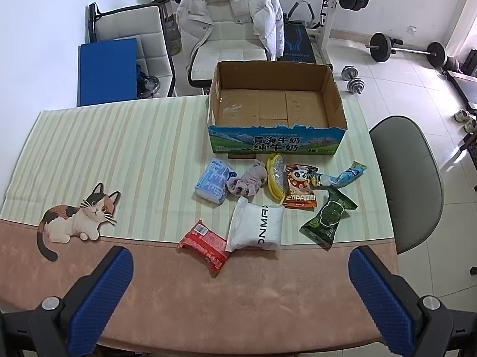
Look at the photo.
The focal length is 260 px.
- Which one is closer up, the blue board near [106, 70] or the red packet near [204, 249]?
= red packet
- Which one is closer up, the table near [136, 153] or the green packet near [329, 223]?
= green packet
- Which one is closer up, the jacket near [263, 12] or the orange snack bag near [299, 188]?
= orange snack bag
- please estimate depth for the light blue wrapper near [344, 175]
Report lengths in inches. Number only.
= 24.8
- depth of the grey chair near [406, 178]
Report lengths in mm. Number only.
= 584
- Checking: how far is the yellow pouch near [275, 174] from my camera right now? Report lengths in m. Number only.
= 0.623
